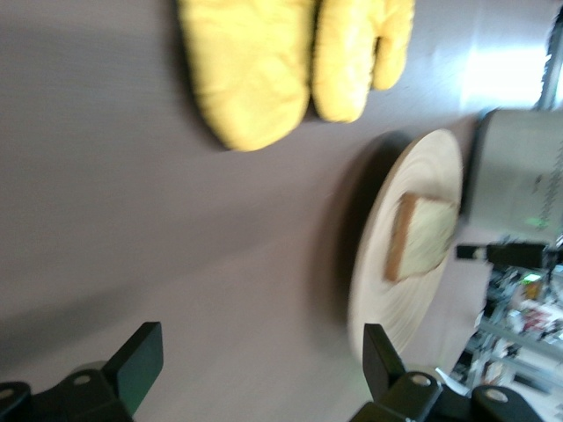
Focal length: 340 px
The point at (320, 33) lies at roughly 228 millimetres from the camera.
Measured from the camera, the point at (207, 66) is 180 millimetres away.
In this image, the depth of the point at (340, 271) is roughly 380 millimetres.
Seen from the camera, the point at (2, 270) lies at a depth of 145 millimetres.
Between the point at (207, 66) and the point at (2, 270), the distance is 135 millimetres.
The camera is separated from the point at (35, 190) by 147 millimetres.
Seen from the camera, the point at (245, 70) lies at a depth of 198 millimetres.
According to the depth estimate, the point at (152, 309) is 207 millimetres from the camera.
